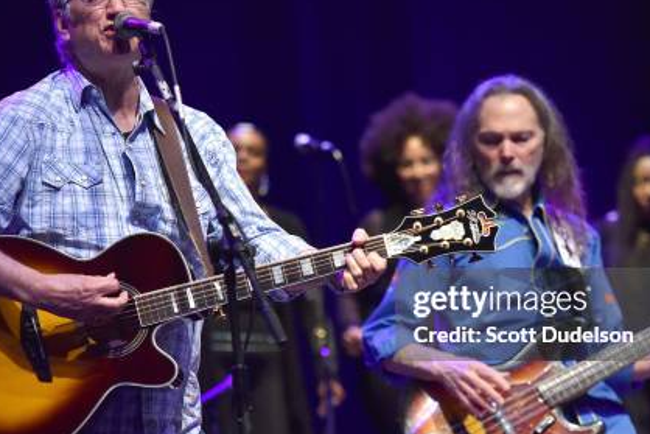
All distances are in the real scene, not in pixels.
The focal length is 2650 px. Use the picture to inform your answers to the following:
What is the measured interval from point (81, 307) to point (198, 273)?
27.8 inches

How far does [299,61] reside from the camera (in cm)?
1665

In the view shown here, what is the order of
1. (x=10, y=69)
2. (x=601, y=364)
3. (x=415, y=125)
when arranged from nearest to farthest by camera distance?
(x=601, y=364) → (x=10, y=69) → (x=415, y=125)

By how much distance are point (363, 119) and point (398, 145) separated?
2.33 metres

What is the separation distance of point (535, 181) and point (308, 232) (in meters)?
6.09

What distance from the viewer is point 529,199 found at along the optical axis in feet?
33.7

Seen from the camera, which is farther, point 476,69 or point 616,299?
point 476,69

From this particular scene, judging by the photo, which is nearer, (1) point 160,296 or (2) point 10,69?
(1) point 160,296

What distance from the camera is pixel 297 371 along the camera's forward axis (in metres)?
15.1

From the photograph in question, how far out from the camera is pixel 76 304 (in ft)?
24.3

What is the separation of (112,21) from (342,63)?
29.6 feet

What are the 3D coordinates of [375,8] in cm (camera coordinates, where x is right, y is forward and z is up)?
(33, 1715, 135)

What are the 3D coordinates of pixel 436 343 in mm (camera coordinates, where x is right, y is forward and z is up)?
(417, 9918, -472)

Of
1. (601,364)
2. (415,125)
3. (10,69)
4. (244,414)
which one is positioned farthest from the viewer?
(415,125)

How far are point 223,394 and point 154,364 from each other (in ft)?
18.2

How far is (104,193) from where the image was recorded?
306 inches

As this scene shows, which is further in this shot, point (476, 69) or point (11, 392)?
point (476, 69)

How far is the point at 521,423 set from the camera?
951 centimetres

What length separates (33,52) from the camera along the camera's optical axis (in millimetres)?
11756

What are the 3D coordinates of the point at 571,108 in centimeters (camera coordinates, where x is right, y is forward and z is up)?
(161, 1724, 71)

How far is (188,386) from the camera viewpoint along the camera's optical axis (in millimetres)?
7859

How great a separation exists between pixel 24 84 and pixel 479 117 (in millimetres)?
2080

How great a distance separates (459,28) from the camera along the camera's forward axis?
17.2 m
